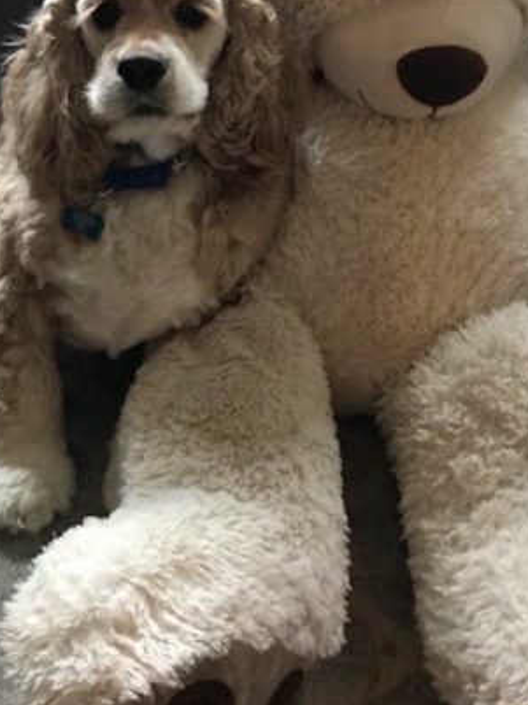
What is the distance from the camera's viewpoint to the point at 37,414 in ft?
4.46

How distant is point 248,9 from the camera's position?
4.01 ft

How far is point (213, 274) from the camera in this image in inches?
51.7

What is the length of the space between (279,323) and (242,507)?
0.81ft

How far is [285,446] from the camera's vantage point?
1.23m

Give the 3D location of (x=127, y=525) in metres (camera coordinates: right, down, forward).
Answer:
(-0.12, 0.16, 1.13)

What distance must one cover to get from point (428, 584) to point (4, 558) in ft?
1.45

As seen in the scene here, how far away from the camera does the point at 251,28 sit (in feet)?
4.03

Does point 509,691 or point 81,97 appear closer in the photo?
point 509,691

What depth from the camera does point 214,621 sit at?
1.03m

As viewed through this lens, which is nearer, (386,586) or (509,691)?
(509,691)

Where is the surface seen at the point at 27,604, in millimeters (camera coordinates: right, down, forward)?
(-203, 215, 1065)

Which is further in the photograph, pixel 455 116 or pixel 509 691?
pixel 455 116

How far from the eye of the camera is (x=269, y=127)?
1266 mm

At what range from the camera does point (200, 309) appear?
1.33 meters

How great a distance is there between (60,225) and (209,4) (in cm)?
28

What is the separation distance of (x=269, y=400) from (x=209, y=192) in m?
0.23

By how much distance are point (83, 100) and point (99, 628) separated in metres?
0.53

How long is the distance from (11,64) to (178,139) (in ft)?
0.73

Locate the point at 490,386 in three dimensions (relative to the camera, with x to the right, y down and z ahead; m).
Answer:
(0.23, 0.03, 1.25)

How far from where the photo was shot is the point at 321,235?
133 centimetres
